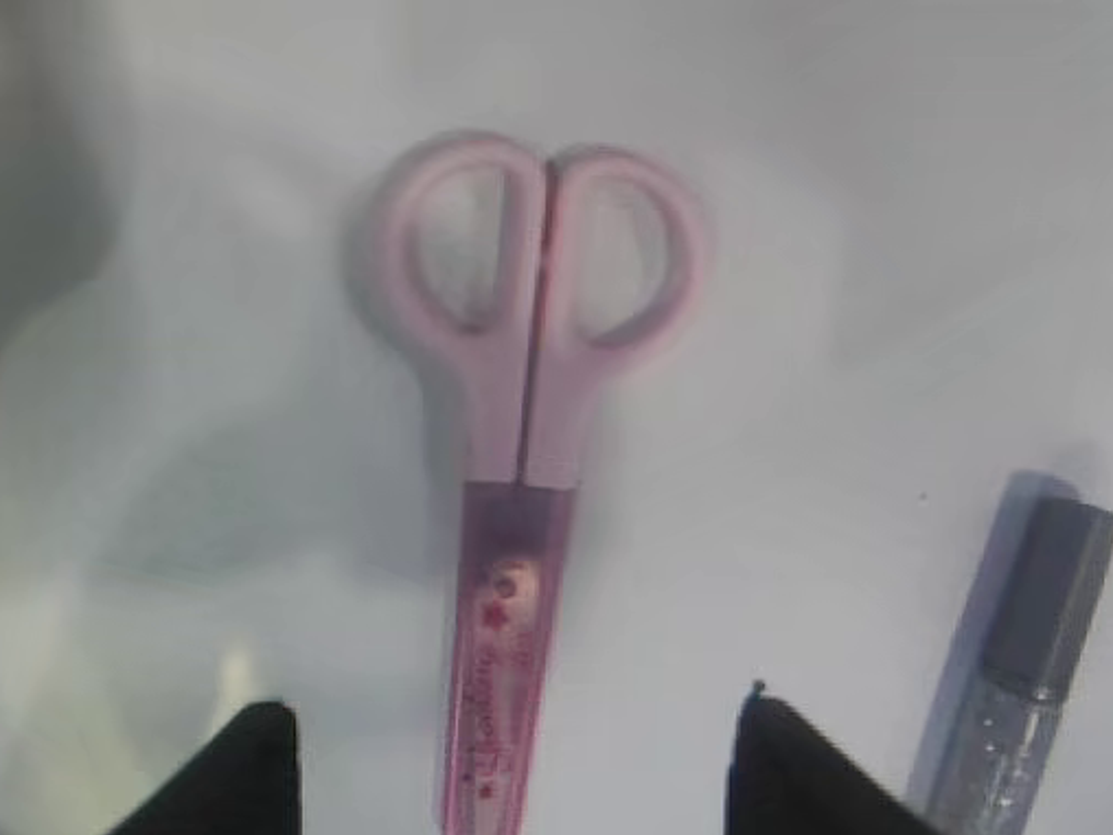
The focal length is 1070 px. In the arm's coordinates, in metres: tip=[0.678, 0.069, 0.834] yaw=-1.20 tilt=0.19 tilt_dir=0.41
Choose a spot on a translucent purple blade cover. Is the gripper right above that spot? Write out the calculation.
Translucent purple blade cover: at (515, 595)
Where the gripper would land: (511, 609)
Offset right in the picture ≈ 0.000 m
Offset up in the picture ≈ 0.003 m
Picture right, in the arm's axes = (cos(yaw), sin(yaw)) = (cos(-1.20), sin(-1.20)) = (0.362, -0.932)
Picture up, in the arm's axes = (-sin(yaw), cos(yaw)) = (0.932, 0.362)
Move = offset right · picture right + offset up · picture up = 0.000 · (0.362, -0.932) + 0.003 · (0.932, 0.362) = (0.003, 0.001) m
Goal = tip + move = (0.678, 0.069) + (0.003, 0.001) = (0.681, 0.070) m
Length of the move = √(0.003² + 0.001²) = 0.003 m
Lined up (within 0.02 m)? 0.003 < 0.02, so yes
